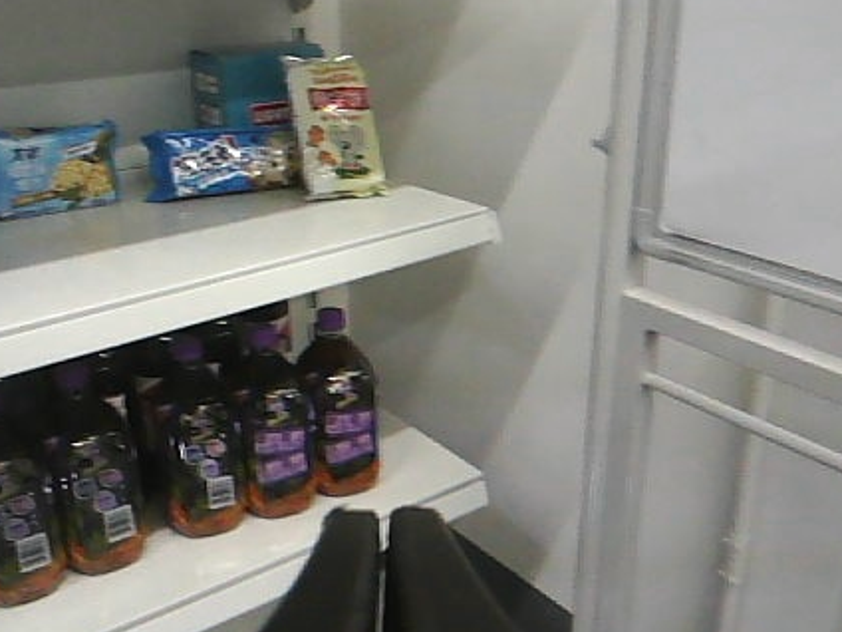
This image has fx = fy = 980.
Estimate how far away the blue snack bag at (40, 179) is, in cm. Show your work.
Physical size ≈ 8.8 cm
Endpoints: (36, 127), (43, 213)
Apparent size = √((43 − 36)² + (213 − 127)²) = 86 px
Distance from the camera = focal length × physical size ÷ apparent size = 980 × 8.8 ÷ 86 = 100.3 cm
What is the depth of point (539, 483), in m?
1.381
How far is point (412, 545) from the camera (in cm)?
10.4
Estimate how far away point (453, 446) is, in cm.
150.5
